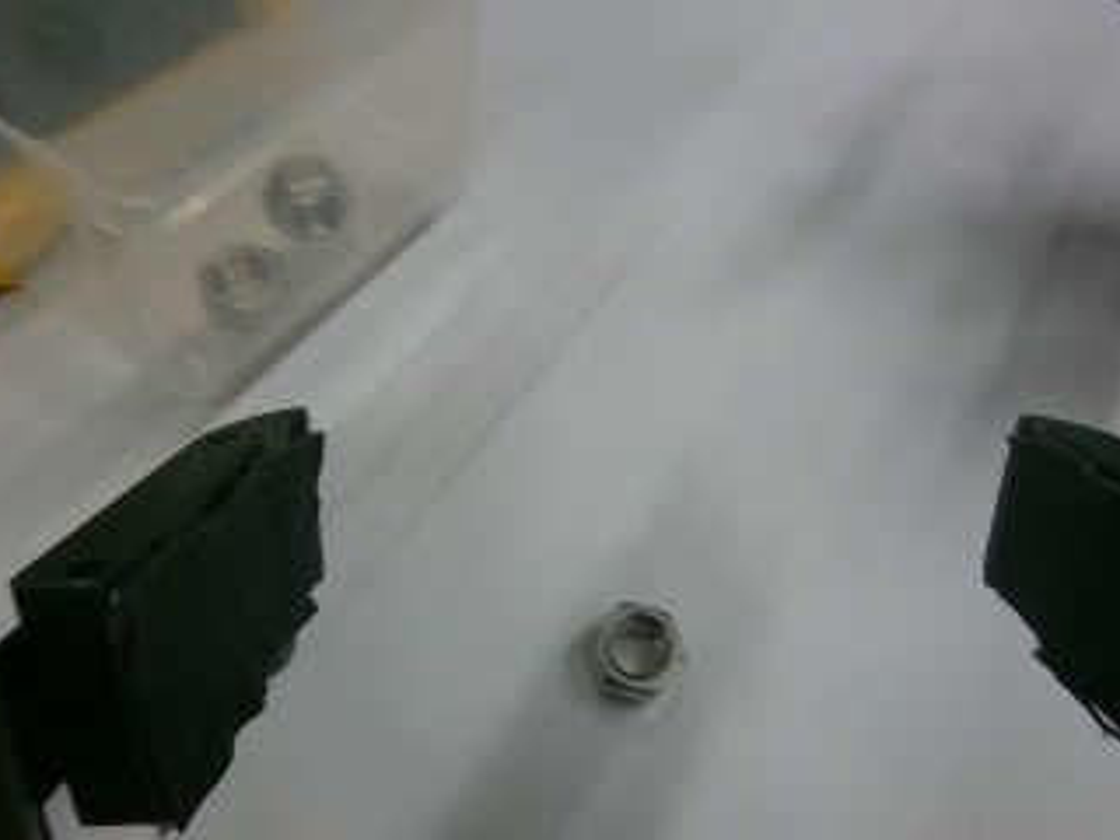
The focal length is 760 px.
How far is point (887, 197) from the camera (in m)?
0.289
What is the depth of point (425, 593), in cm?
19.2
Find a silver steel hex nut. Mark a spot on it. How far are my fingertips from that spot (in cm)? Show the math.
Where the fingertips would meet: at (649, 470), depth ≈ 11.4 cm
Silver steel hex nut: at (638, 656), depth ≈ 18.4 cm
Forward = object depth - fingertip depth = 18.4 - 11.4 = 7.0 cm
Right of the fingertips ≈ 0.3 cm
Down from the fingertips ≈ 5.0 cm
Distance = sqrt(forward^2 + right^2 + down^2) = sqrt(7.0^2 + 0.3^2 + 5.0^2) = 8.6 cm
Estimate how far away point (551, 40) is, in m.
0.315
